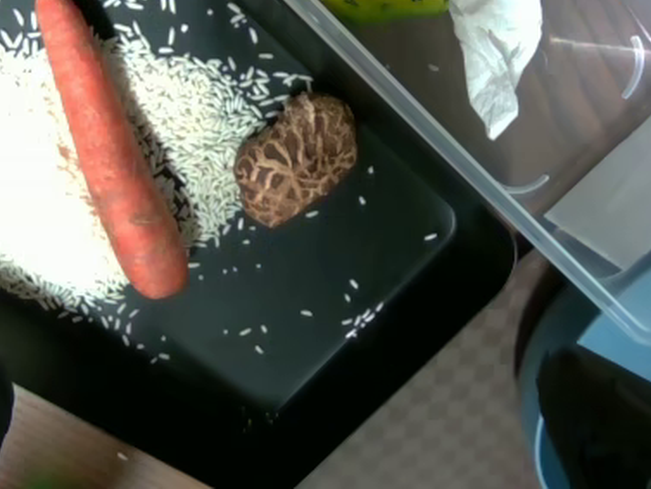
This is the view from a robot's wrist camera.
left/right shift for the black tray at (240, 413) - left 1.9 cm
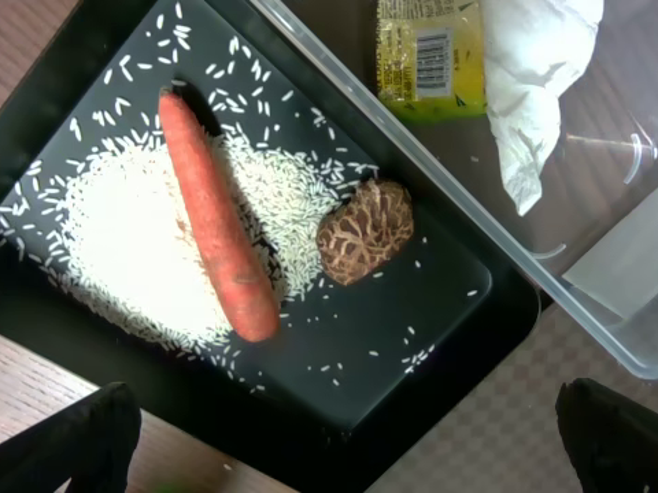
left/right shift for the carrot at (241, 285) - left 5.5 cm
